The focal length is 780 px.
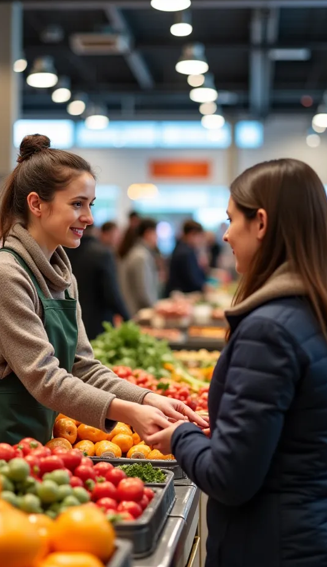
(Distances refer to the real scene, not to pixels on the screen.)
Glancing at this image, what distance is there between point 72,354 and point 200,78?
10.7 metres

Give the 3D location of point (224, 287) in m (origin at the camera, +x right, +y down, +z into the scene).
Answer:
(1.13, 0.07, 14.23)

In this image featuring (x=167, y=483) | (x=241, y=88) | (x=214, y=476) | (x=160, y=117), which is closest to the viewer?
(x=214, y=476)

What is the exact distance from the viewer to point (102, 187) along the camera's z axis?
2209 cm

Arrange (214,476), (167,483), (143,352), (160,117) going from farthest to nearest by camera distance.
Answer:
(160,117)
(143,352)
(167,483)
(214,476)

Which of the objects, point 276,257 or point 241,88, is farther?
point 241,88

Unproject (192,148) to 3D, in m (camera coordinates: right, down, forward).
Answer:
(0.80, -3.74, 21.54)

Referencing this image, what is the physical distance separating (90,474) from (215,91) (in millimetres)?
11325

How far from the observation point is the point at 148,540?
192cm

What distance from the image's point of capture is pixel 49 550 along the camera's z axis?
1635 millimetres

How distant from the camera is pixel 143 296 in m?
10.0

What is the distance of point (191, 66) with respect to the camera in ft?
34.3

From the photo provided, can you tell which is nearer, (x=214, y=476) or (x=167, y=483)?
(x=214, y=476)

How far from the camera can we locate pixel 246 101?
20.2 meters

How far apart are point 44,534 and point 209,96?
11320 mm

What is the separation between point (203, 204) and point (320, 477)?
2042 centimetres

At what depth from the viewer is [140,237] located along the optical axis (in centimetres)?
1007

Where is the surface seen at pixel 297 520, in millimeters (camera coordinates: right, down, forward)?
(317, 562, 1836)

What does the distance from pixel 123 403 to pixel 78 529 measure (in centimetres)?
82

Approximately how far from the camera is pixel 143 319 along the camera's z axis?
8810 mm

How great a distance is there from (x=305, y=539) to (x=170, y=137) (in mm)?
20404

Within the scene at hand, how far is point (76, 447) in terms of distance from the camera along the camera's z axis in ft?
9.56

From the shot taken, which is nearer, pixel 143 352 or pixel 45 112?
pixel 143 352
